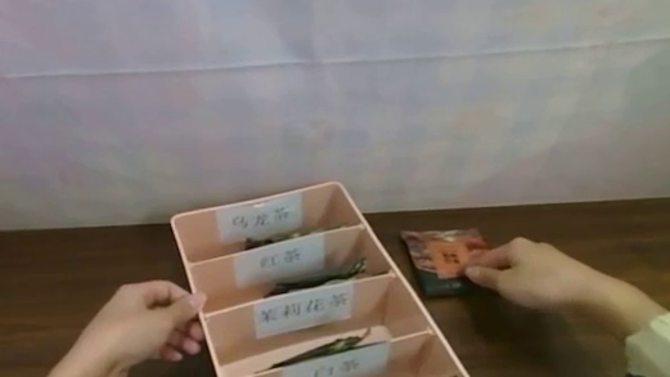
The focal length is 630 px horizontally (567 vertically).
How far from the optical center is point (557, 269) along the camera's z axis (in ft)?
1.521

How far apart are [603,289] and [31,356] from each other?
0.445m

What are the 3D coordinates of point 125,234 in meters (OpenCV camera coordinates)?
(-0.219, 0.053, 0.638)

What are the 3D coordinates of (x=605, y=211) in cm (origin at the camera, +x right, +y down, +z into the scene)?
(28.6, 2.8, 71.0)

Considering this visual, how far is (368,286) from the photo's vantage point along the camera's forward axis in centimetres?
49.6

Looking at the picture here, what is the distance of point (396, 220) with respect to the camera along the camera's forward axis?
25.19 inches

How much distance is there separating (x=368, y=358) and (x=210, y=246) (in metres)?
0.197

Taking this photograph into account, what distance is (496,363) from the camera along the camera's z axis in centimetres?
51.3

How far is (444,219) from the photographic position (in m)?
0.653

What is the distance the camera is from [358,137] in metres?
0.531

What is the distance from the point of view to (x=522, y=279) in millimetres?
469

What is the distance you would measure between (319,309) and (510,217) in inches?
11.51

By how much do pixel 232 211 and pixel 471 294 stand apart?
0.226 meters

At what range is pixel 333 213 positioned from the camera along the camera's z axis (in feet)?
1.934

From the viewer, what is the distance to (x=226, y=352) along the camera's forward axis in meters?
0.472

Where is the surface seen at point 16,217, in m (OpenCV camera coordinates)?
(-0.317, 0.031, 0.597)

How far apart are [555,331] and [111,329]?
36.8 cm
